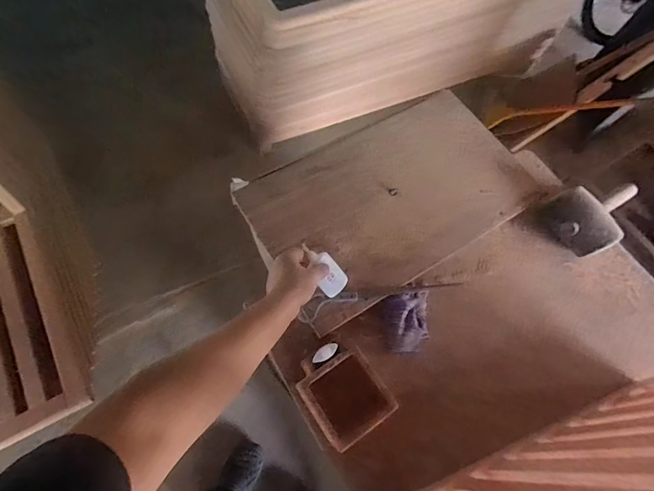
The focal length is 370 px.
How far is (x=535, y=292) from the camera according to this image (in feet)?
2.62

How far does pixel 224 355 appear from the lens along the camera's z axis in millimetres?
416

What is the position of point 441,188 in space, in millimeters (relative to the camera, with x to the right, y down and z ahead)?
(240, -121, 807)

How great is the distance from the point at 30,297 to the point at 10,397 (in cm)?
23.3

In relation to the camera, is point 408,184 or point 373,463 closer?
point 373,463

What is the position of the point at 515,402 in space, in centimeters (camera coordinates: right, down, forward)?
(33.1, 27.9, 68.8)

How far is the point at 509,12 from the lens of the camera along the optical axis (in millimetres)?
1549

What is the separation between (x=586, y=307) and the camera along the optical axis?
0.81 meters

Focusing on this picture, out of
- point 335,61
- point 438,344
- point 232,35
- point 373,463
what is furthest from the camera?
point 335,61

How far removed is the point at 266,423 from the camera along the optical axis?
1251 millimetres

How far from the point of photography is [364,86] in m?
1.59

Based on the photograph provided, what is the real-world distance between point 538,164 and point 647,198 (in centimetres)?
119.0

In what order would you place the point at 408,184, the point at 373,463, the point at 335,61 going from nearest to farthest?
the point at 373,463
the point at 408,184
the point at 335,61

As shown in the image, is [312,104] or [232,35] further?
[312,104]

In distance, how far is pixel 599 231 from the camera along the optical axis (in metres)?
0.76

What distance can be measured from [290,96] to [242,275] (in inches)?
29.44

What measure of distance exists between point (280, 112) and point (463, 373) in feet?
3.88

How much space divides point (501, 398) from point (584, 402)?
0.16m

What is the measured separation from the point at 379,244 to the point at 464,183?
0.790 feet

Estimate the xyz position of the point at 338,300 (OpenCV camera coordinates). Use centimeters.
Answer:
(1.9, 10.1, 67.7)

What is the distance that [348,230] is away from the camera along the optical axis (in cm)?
74.4

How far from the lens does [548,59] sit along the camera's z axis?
1.82 metres
